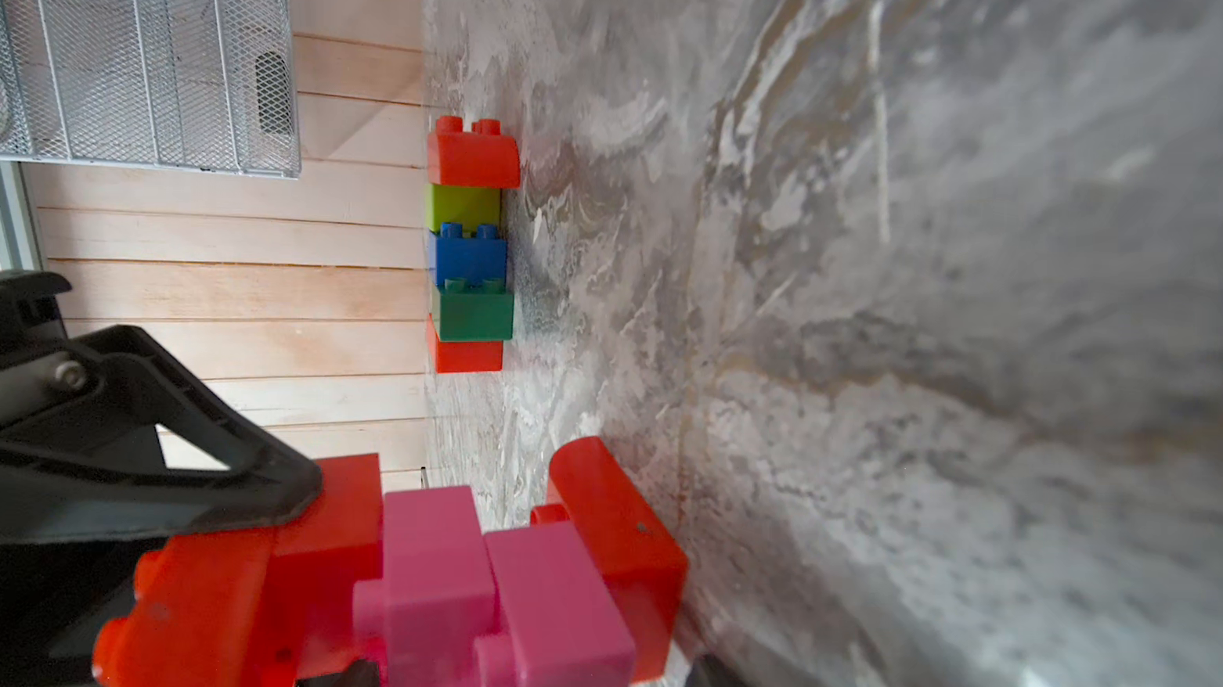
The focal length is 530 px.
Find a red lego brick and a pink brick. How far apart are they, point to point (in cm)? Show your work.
Red lego brick: pixel (470, 159), depth ≈ 20.8 cm
Pink brick: pixel (553, 674), depth ≈ 8.2 cm
Offset in the image plane ≈ 13.0 cm
Depth offset = 20.8 - 8.2 = 12.6 cm
Distance = √(offset in the image plane² + depth offset²) = √(13.0² + 12.6²) = 18.1 cm
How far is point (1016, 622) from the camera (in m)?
0.050
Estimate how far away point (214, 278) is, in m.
0.624
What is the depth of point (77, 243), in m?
0.577
